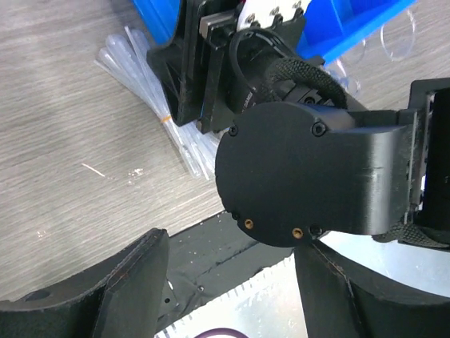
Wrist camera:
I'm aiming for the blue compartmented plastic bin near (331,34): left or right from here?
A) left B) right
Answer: B
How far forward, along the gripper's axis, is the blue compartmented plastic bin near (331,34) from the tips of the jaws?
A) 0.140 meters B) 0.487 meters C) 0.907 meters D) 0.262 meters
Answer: D
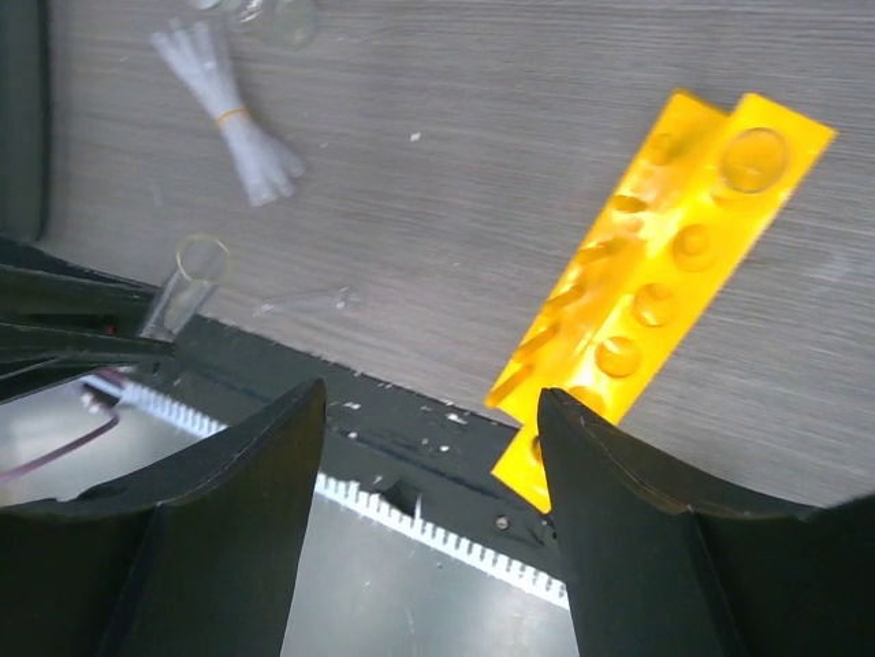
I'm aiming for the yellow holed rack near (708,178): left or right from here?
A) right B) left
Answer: A
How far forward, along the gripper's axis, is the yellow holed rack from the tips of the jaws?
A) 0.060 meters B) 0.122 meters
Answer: B
